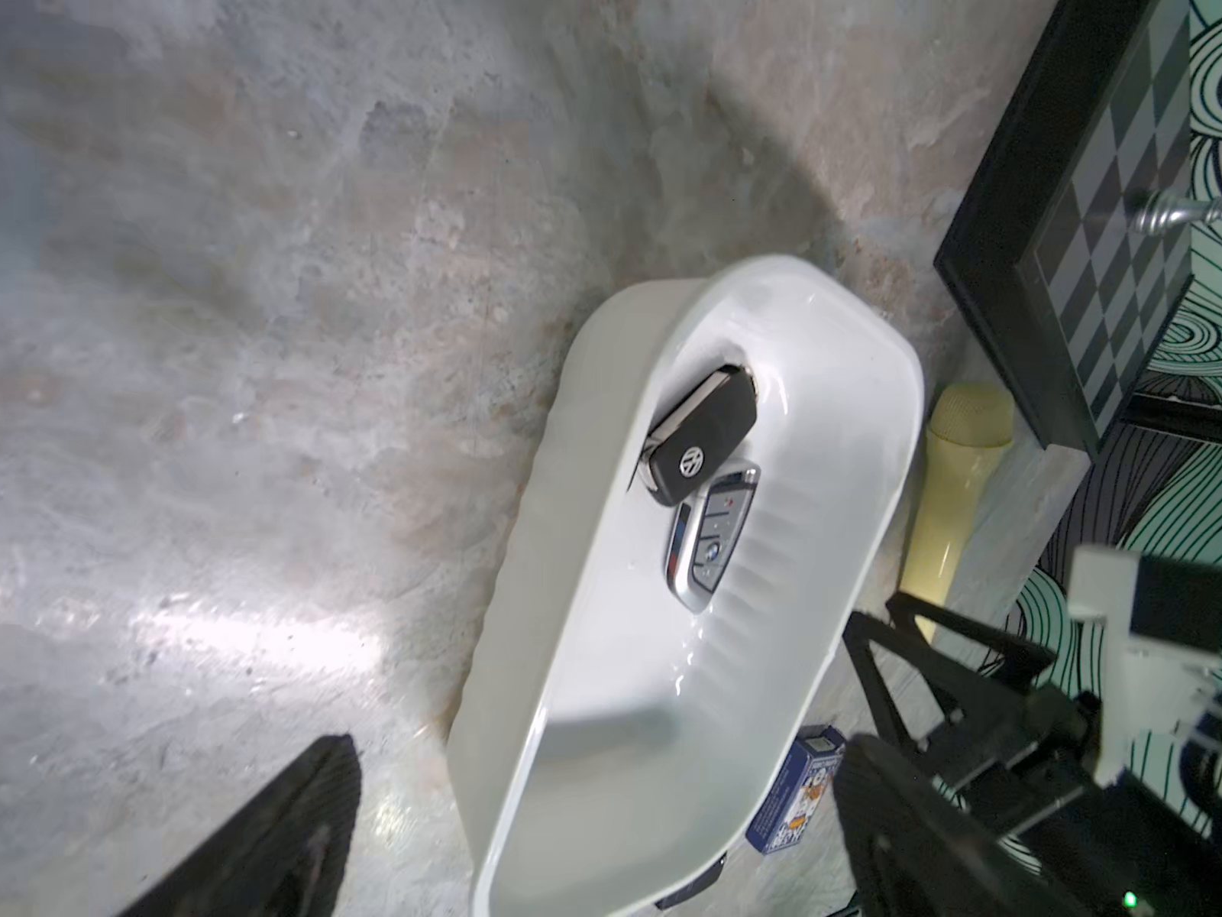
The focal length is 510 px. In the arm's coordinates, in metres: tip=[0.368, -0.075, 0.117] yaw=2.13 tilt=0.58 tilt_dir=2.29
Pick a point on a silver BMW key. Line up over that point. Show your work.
Silver BMW key: pixel (711, 513)
Going straight down, the gripper lands at: (424, 518)
Offset right in the image ≈ 0.125 m
Offset up in the image ≈ -0.026 m
Image right, in the arm's axes = (cos(yaw), sin(yaw)) = (cos(2.13), sin(2.13)) = (-0.531, 0.848)
Image up, in the arm's axes = (-sin(yaw), cos(yaw)) = (-0.848, -0.531)
Move = offset right × image right + offset up × image up = 0.125 × (-0.531, 0.848) + (-0.026) × (-0.848, -0.531) = (-0.044, 0.120) m
Goal = tip + move = (0.368, -0.075) + (-0.044, 0.120) = (0.324, 0.045) m
Length of the move = √((-0.044)² + 0.120²) = 0.128 m
Lined up before moving (within 0.02 m)? 0.128 ≥ 0.02, so no
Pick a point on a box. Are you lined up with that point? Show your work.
Box: pixel (813, 756)
Going straight down, the gripper lands at: (424, 518)
Offset right in the image ≈ 0.267 m
Offset up in the image ≈ -0.267 m
Image right, in the arm's axes = (cos(yaw), sin(yaw)) = (cos(2.13), sin(2.13)) = (-0.531, 0.848)
Image up, in the arm's axes = (-sin(yaw), cos(yaw)) = (-0.848, -0.531)
Move = offset right × image right + offset up × image up = 0.267 × (-0.531, 0.848) + (-0.267) × (-0.848, -0.531) = (0.085, 0.368) m
Goal = tip + move = (0.368, -0.075) + (0.085, 0.368) = (0.453, 0.293) m
Length of the move = √(0.085² + 0.368²) = 0.378 m
Lined up (within 0.02 m)? 0.378 ≥ 0.02, so no
